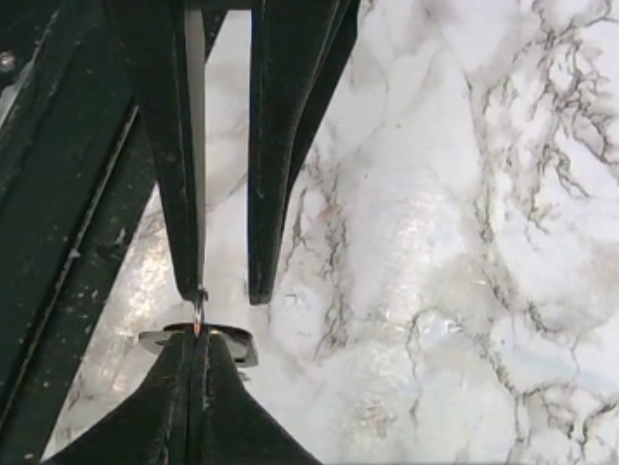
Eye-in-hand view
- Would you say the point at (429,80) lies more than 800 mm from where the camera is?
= No
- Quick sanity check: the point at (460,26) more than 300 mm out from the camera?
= Yes
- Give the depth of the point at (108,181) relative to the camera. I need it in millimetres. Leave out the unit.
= 355
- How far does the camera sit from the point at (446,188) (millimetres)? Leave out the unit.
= 368
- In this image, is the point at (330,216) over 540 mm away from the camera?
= No
